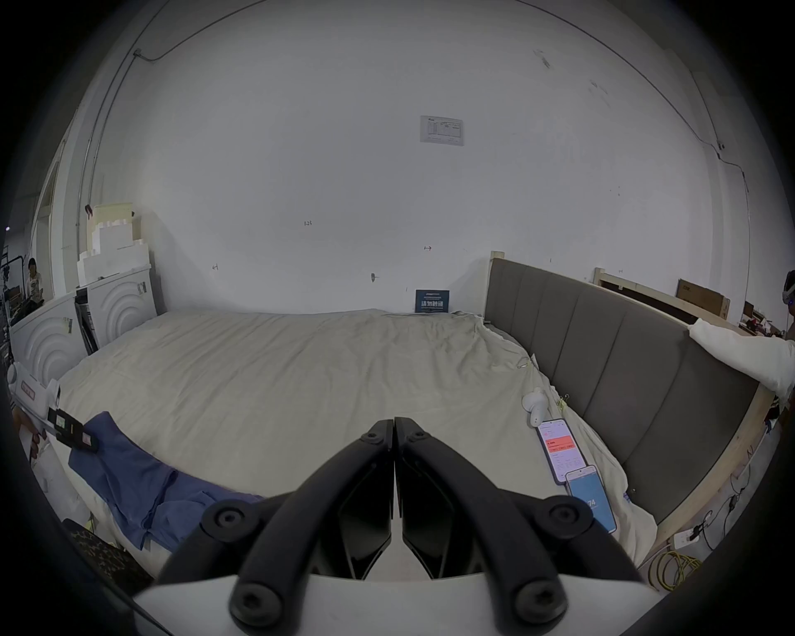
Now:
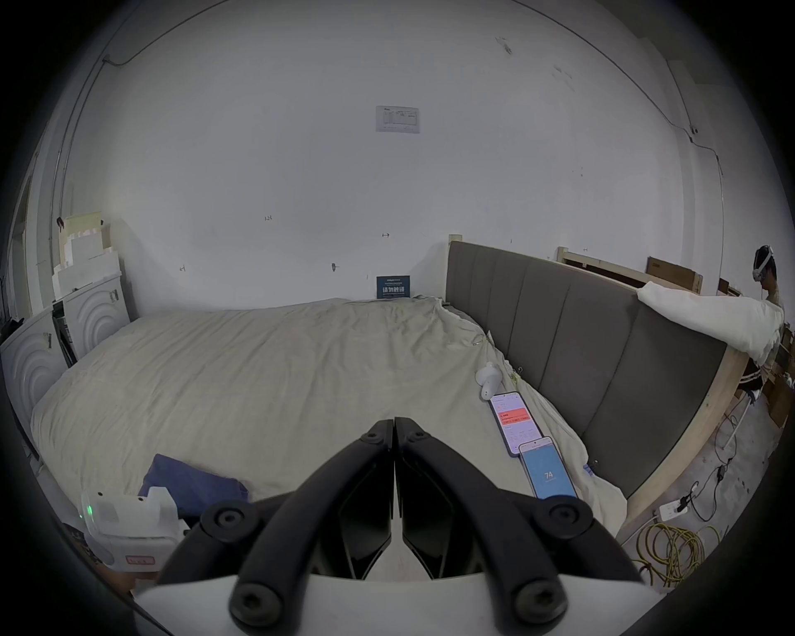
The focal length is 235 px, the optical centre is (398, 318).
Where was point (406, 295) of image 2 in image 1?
[445, 310]
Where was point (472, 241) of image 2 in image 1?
[514, 259]
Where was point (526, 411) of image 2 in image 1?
[571, 439]
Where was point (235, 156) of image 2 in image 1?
[275, 158]
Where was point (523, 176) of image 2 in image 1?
[564, 194]
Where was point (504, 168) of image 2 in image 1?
[546, 186]
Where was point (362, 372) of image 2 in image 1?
[408, 391]
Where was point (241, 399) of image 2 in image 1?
[279, 411]
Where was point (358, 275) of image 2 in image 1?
[398, 287]
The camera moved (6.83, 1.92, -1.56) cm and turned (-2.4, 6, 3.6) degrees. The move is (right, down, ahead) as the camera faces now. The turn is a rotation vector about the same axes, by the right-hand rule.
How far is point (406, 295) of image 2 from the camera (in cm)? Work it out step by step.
Same point in image 1: (445, 310)
Lens distortion: small
Corrected for the turn = (445, 310) rotated by (2.4, -6, -3.6) degrees = (419, 298)
Parallax in x = 419 - 406 = 13 px
Pixels from centre = 419 - 398 = 21 px
Depth = (focal length * move right - pixels from centre * move ahead) / parallax = (235 * 6.83 - 21 * (-1.56)) / 13 = (1605.05 - (-32.76)) / 13 = 1637.81 / 13 = 126.0 cm
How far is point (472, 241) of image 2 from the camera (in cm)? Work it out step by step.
Same point in image 1: (514, 259)
Lens distortion: too large to triangulate
Depth: about 121.0 cm
